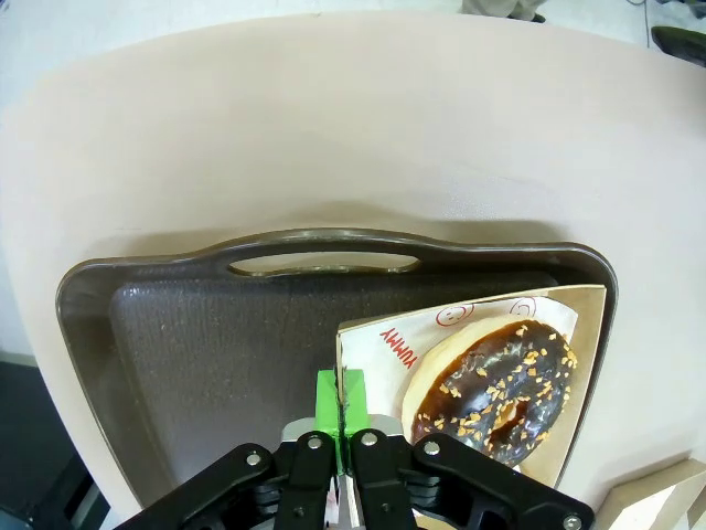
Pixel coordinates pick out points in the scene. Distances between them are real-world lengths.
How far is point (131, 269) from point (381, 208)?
120mm

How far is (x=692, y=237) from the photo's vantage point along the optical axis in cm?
18.5

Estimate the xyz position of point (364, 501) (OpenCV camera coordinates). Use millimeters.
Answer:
(3, 51, 77)

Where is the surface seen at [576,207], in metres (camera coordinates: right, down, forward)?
(0.115, -0.032, 0.180)

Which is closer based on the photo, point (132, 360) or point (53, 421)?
point (132, 360)

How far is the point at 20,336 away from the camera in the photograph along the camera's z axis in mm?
1157

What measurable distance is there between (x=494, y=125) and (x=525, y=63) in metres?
0.036

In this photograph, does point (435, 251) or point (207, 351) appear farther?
point (207, 351)

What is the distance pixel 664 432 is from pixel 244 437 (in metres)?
0.327

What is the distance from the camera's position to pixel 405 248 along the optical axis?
0.154 m

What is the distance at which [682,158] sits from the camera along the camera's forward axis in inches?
6.66

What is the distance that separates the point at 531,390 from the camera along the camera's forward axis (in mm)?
159

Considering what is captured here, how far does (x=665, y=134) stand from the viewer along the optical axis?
0.165 metres

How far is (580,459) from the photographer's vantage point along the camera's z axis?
0.789ft

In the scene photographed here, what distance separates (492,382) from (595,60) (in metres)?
0.165

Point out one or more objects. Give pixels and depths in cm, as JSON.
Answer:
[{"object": "box", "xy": [590, 331], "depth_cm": 16.7}]

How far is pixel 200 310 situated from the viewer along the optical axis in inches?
7.63

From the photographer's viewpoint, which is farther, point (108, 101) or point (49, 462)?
point (49, 462)
